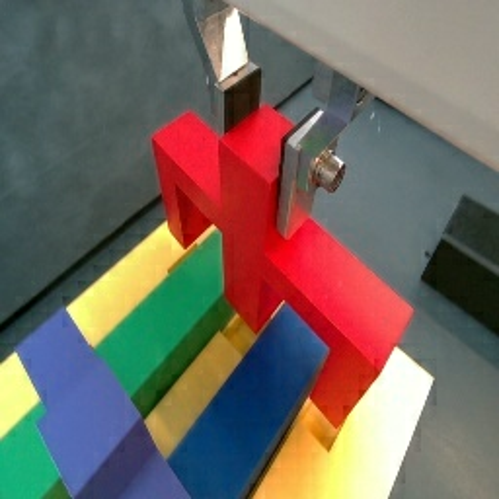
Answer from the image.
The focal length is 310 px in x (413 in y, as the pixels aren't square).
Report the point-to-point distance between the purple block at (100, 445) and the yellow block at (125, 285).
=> 0.141m
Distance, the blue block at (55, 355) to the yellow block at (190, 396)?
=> 0.083m
